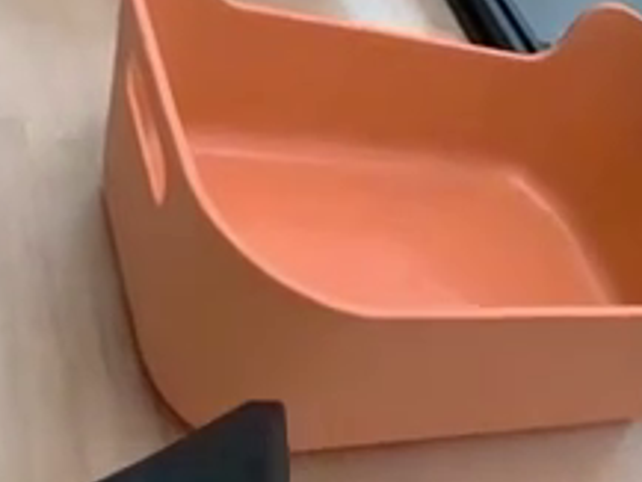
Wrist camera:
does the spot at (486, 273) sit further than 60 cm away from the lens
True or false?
False.
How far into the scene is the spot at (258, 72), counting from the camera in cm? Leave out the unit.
30.7
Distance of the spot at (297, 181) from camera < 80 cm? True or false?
True.
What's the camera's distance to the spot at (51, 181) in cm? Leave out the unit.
28.8
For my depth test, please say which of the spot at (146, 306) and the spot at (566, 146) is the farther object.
spot at (566, 146)
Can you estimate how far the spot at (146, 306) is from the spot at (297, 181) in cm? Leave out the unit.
9.8
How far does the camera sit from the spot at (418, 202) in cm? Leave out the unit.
34.1
